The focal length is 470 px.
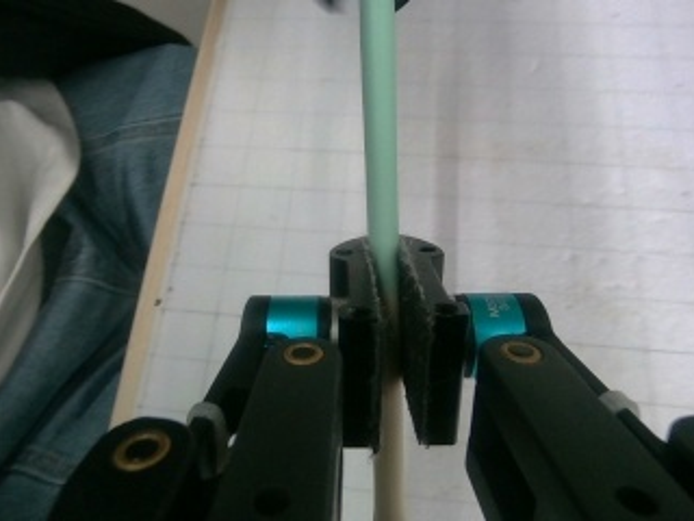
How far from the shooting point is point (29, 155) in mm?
267

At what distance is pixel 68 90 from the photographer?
32.6cm

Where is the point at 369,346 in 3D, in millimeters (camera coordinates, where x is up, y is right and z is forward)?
(-14, 4, 78)

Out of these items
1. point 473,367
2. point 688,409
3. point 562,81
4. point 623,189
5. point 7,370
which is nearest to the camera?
point 473,367

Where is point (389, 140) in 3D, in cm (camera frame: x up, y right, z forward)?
(2.4, 0.8, 9.4)

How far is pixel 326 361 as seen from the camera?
6.8cm

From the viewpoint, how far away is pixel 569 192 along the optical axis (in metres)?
0.201

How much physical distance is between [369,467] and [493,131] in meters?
0.151

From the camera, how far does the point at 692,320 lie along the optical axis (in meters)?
0.180

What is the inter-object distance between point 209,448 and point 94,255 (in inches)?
10.06

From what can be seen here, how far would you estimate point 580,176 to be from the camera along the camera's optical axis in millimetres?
203

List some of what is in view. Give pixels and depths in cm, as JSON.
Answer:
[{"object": "green handle", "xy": [378, 120], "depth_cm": 9.3}]

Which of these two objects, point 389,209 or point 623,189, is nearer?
point 389,209

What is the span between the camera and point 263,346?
8.0 centimetres

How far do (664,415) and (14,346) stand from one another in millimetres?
306

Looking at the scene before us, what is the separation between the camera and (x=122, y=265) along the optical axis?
29.9 centimetres

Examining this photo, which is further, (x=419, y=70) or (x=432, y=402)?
(x=419, y=70)

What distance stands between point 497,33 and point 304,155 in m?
0.113
